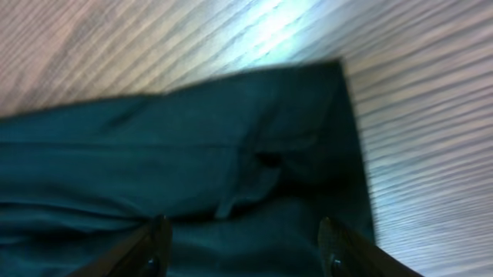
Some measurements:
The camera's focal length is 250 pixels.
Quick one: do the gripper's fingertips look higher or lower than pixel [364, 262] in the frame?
higher
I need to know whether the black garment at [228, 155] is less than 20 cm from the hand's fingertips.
yep
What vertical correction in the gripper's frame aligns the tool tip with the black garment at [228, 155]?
down: 2.1 cm
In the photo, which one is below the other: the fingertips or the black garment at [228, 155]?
the fingertips
